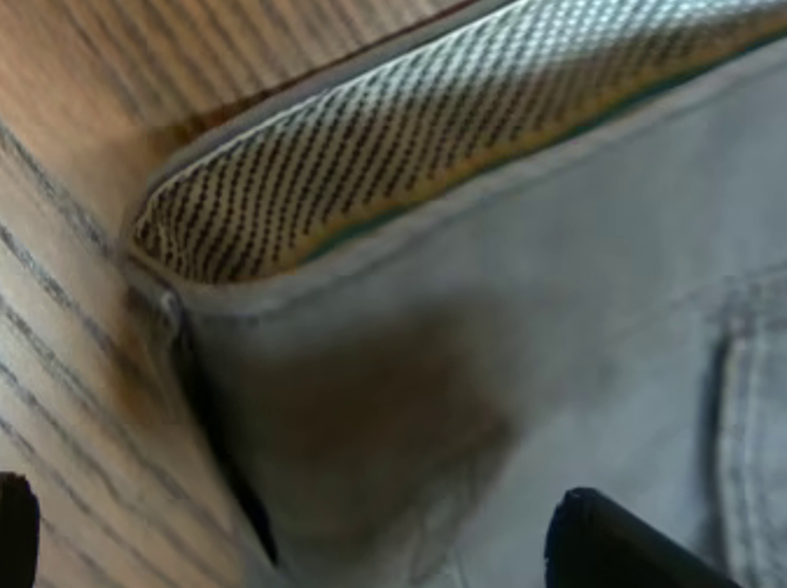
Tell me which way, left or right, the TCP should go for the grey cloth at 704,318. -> Should be right.
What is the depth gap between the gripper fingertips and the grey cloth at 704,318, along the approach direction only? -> 27 millimeters in the pointing direction.
